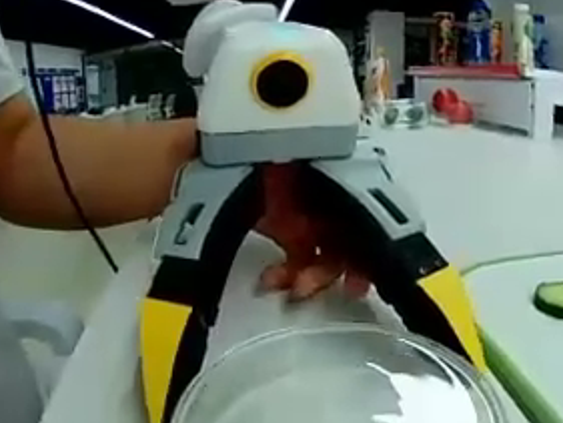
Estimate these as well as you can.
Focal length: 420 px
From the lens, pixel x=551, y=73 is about 79.0 cm away.
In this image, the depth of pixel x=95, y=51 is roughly 590.1 cm.
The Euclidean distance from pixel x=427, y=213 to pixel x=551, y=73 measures 72.7 cm.
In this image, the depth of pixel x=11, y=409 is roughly 19.7 cm.
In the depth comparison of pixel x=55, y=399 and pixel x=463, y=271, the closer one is pixel x=55, y=399.
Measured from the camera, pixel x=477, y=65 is 98.5 cm away.
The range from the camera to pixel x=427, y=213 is 34.8 cm.
